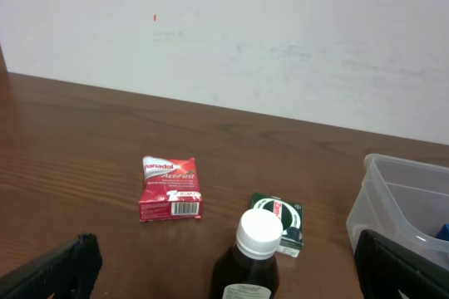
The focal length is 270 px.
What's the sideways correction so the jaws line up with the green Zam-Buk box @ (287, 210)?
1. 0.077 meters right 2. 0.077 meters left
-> 1. 0.077 meters right
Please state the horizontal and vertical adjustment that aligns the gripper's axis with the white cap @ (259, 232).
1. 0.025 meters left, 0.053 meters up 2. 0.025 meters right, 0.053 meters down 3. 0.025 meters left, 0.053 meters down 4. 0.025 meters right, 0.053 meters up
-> 2. 0.025 meters right, 0.053 meters down
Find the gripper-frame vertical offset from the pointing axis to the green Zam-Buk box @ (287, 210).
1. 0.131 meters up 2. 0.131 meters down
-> 2. 0.131 meters down
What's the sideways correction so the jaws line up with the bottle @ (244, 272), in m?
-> 0.017 meters right.
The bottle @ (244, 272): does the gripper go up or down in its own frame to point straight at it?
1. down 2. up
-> 1. down
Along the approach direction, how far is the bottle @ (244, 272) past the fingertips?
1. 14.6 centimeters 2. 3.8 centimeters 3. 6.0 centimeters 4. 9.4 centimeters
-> 3. 6.0 centimeters
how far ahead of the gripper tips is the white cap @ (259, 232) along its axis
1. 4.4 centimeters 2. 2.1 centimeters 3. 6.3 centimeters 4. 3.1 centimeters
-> 3. 6.3 centimeters
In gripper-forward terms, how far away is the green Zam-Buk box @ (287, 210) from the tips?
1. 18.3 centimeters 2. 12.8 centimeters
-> 1. 18.3 centimeters
